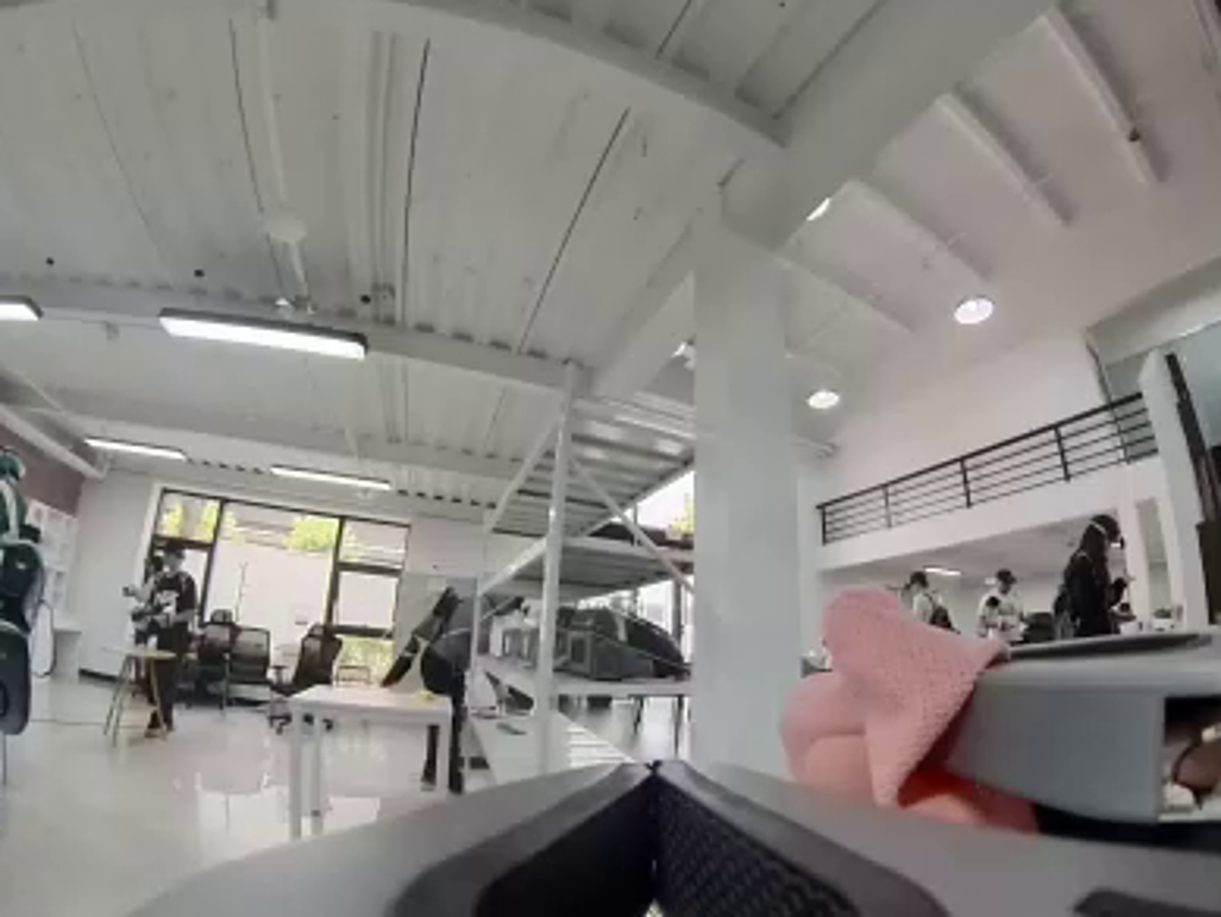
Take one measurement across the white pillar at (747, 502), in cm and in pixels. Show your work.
Actual size ≈ 29.2 cm
Edge pixels: (698, 502), (795, 502)
Apparent size = 795 - 698 = 97 px
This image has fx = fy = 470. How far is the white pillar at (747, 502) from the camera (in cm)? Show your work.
Distance = focal length * actual size / apparent size = 470 * 29.2 / 97 = 141.5 cm
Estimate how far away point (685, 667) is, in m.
1.562
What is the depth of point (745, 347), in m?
1.483
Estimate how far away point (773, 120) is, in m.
1.323
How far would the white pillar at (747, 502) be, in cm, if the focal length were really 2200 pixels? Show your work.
Distance = focal length * actual size / apparent size = 2200 * 29.2 / 97 = 662.3 cm
